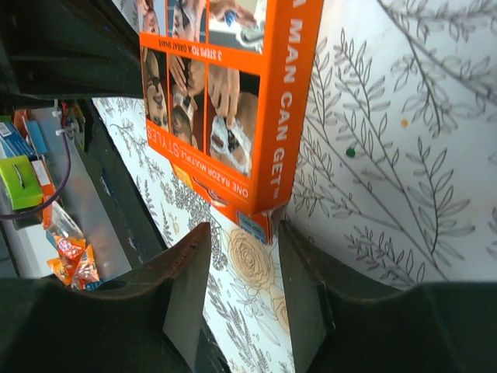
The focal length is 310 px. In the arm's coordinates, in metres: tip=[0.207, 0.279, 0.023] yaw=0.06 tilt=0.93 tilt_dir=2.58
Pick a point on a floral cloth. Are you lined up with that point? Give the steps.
Floral cloth: pixel (396, 175)
Where the gripper would land, going straight down: (251, 226)
Error right in the picture: about 0.060 m
Error up in the picture: about 0.041 m
Picture right, in the arm's axes = (cos(yaw), sin(yaw)) = (cos(0.06), sin(0.06)) = (0.998, 0.060)
Picture up, in the arm's axes = (-sin(yaw), cos(yaw)) = (-0.060, 0.998)
Move = error right * picture right + error up * picture up = 0.060 * (0.998, 0.060) + 0.041 * (-0.060, 0.998) = (0.057, 0.045) m
Target = tip + move = (0.207, 0.279) + (0.057, 0.045) = (0.264, 0.324) m
Distance to move = sqrt(0.057^2 + 0.045^2) = 0.073 m
Lined up (within 0.02 m)? 0.073 >= 0.02, so no
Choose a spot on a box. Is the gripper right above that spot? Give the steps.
Box: pixel (227, 65)
Where the gripper would land, going straight down: (251, 226)
Error right in the picture: about 0.002 m
Error up in the picture: about 0.075 m
Picture right, in the arm's axes = (cos(yaw), sin(yaw)) = (cos(0.06), sin(0.06)) = (0.998, 0.060)
Picture up, in the arm's axes = (-sin(yaw), cos(yaw)) = (-0.060, 0.998)
Move = error right * picture right + error up * picture up = 0.002 * (0.998, 0.060) + 0.075 * (-0.060, 0.998) = (-0.003, 0.075) m
Target = tip + move = (0.207, 0.279) + (-0.003, 0.075) = (0.204, 0.354) m
Distance to move = sqrt((-0.003)^2 + 0.075^2) = 0.075 m
Lined up (within 0.02 m)? 0.075 >= 0.02, so no
